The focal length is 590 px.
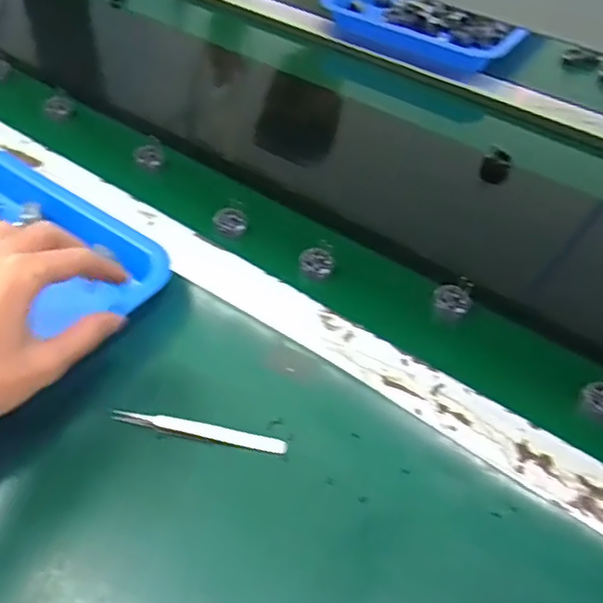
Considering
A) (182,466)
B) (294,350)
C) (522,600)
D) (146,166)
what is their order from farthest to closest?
(146,166) → (294,350) → (182,466) → (522,600)

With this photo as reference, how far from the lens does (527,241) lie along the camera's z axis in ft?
3.544

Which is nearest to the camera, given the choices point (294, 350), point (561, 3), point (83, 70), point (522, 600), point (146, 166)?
point (522, 600)

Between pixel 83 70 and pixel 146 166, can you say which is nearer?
pixel 146 166

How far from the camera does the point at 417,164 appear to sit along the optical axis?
110.3cm

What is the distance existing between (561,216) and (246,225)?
2.394 feet

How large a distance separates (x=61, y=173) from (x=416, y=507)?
44.8 centimetres

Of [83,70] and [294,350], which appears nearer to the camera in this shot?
[294,350]

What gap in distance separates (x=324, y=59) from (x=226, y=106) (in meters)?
0.274

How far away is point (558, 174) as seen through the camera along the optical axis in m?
1.046

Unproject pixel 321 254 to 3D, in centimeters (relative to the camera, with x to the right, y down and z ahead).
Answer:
(1.7, -4.1, 51.0)

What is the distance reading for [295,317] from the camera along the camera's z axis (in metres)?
0.455

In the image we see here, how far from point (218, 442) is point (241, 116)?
1146 mm

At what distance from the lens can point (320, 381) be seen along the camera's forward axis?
0.408 meters

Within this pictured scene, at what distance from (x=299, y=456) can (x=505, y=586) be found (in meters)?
0.139

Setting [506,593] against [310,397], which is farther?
[310,397]

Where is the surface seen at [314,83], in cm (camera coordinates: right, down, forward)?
(2.9, -49.7, 134.3)

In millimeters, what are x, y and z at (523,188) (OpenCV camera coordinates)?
(399, -203, 1056)

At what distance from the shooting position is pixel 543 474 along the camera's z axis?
380 mm

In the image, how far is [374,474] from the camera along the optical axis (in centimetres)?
37.2

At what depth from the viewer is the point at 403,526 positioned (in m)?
0.353

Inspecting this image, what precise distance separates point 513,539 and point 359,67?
41.54 inches

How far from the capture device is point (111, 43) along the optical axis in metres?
1.770
